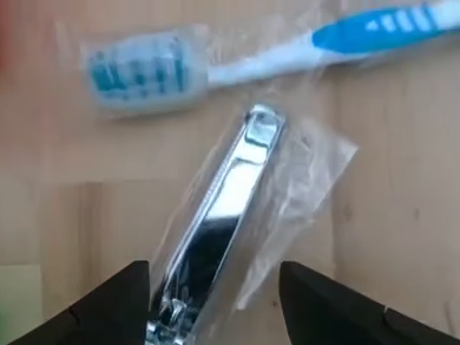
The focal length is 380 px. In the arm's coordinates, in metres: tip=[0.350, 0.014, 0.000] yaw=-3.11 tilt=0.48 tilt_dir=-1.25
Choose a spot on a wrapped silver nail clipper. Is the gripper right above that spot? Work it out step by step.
Wrapped silver nail clipper: pixel (214, 229)
Where the gripper would land: (218, 281)
Gap right in the image ~ -0.002 m
Gap up in the image ~ 0.015 m
Image right, in the arm's axes = (cos(yaw), sin(yaw)) = (cos(-3.11), sin(-3.11)) = (-1.000, -0.032)
Image up, in the arm's axes = (-sin(yaw), cos(yaw)) = (0.032, -1.000)
Move = gap right * image right + gap up * image up = -0.002 * (-1.000, -0.032) + 0.015 * (0.032, -1.000) = (0.002, -0.015) m
Target = tip + move = (0.350, 0.014) + (0.002, -0.015) = (0.352, -0.001) m
Distance to move = sqrt(0.002**2 + (-0.015)**2) = 0.015 m
Lined up (within 0.02 m)? 0.015 < 0.02, so yes
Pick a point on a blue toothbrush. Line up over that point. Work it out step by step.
Blue toothbrush: pixel (297, 52)
Where the gripper would land: (218, 281)
Gap right in the image ~ 0.024 m
Gap up in the image ~ 0.067 m
Image right, in the arm's axes = (cos(yaw), sin(yaw)) = (cos(-3.11), sin(-3.11)) = (-1.000, -0.032)
Image up, in the arm's axes = (-sin(yaw), cos(yaw)) = (0.032, -1.000)
Move = gap right * image right + gap up * image up = 0.024 * (-1.000, -0.032) + 0.067 * (0.032, -1.000) = (-0.022, -0.068) m
Target = tip + move = (0.350, 0.014) + (-0.022, -0.068) = (0.328, -0.054) m
Distance to move = sqrt((-0.022)**2 + (-0.068)**2) = 0.071 m
Lined up before moving (within 0.02 m)? 0.071 >= 0.02, so no
